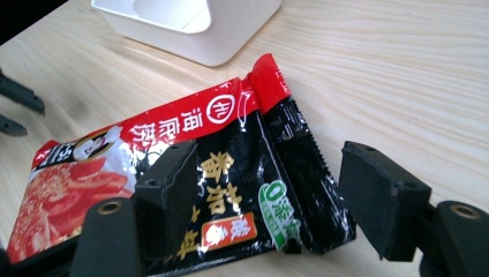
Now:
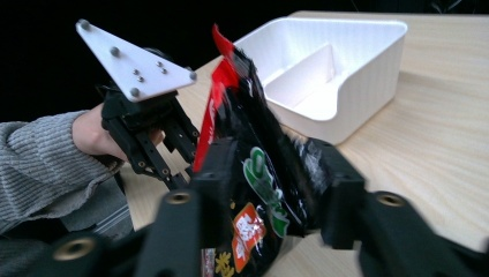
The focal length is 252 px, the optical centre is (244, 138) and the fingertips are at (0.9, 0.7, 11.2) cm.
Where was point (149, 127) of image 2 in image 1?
out of view
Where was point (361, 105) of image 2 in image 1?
[242, 13]
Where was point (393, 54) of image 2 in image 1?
out of view
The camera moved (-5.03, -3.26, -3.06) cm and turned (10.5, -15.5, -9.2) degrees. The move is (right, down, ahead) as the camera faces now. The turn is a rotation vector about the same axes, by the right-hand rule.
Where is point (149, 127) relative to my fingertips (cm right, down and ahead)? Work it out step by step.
Match in image 1: out of view, so can't triangulate
Depth by eye ≈ 24.6 cm
Right of the camera = (x - centre x) * depth / focal length = (149 - 244) * 24.6 / 252 = -9.3 cm
Down from the camera = (y - centre y) * depth / focal length = (127 - 138) * 24.6 / 252 = -1.1 cm
From the fingertips = (right, down, depth) - fingertips = (-9.3, -1.1, 24.6) - (0.9, 0.7, 11.2) = (-10.2, -1.8, 13.4) cm
Would closing now pinch that exact spot? no
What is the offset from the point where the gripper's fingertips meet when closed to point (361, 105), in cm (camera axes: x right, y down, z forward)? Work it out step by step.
Match in image 1: (242, 13)
Lens distortion: small
With the camera's turn undone = (242, 13) rotated by (-10.5, 15.5, 9.2) degrees = (326, 69)
Disparity in y = 69 - 105 = -36 px
Pixels from centre = 69 - 138 = -69 px
Depth = (focal length * move down - pixels from centre * move ahead) / disparity = (252 * (-3.26) - (-69) * (-3.06)) / (-36) = (-821.52 - 211.14) / (-36) = -1032.66 / (-36) = 28.7 cm
Right of the camera = (x - centre x) * depth / focal length = (361 - 244) * 28.7 / 252 = 13.3 cm
Down from the camera = (y - centre y) * depth / focal length = (105 - 138) * 28.7 / 252 = -3.8 cm
From the fingertips = (right, down, depth) - fingertips = (13.3, -3.8, 28.7) - (0.9, 0.7, 11.2) = (12.4, -4.5, 17.5) cm
Would closing now pinch that exact spot? no
